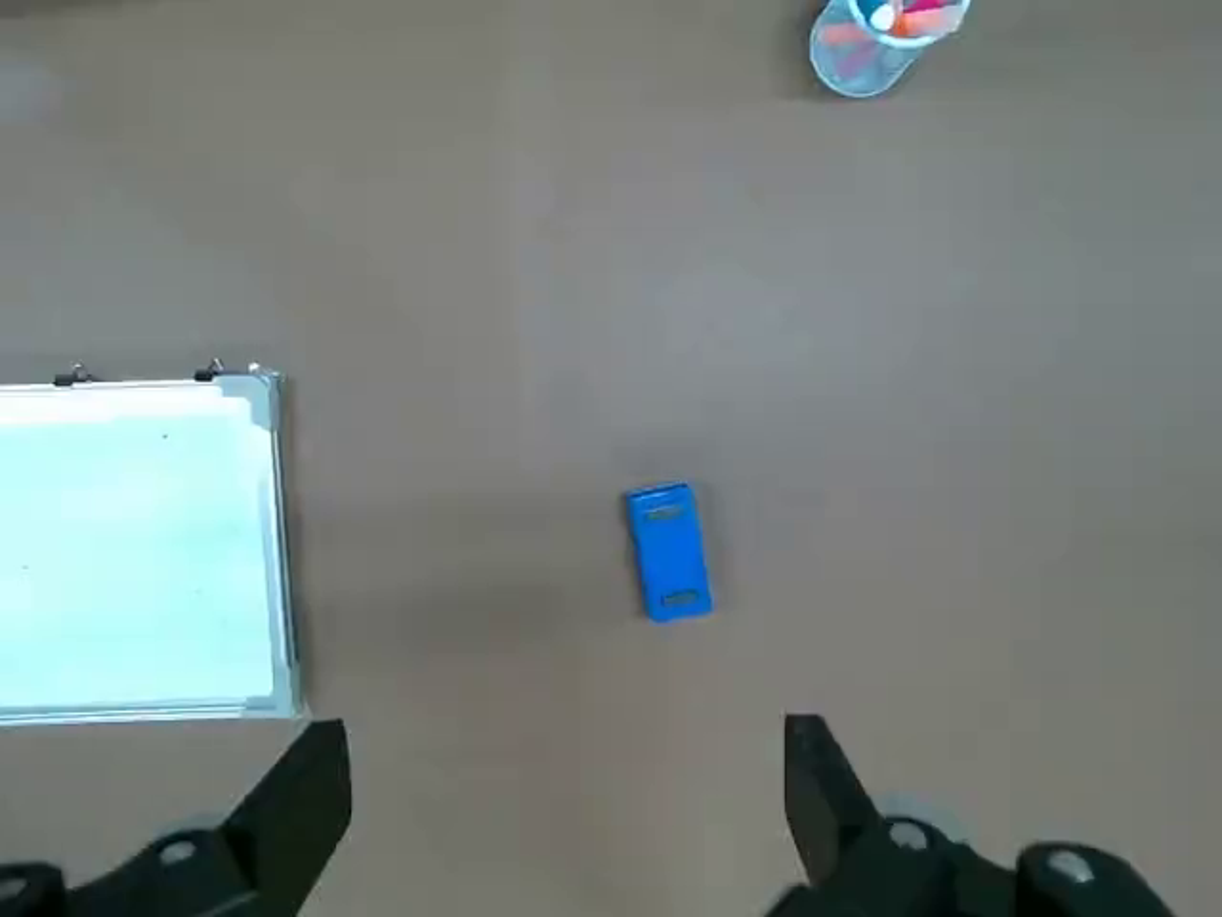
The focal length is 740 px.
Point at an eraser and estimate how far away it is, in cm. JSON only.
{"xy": [665, 553], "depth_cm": 60.3}
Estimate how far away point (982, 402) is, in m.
0.623
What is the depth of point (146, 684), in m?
0.641
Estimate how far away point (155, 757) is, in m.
0.654
